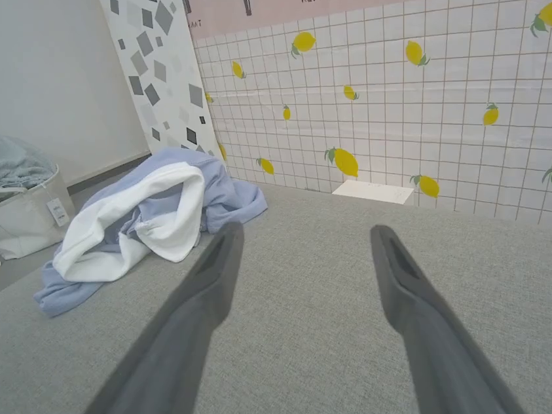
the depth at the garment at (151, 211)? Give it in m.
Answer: 0.365m or so.
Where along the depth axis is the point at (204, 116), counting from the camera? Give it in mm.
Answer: Close to 1229mm.
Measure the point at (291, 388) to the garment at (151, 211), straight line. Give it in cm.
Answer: My estimate is 24.4cm.
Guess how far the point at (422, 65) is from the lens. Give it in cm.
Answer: The depth is 70.4cm.
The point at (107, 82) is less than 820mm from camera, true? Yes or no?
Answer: no
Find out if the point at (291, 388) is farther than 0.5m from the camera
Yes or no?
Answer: no
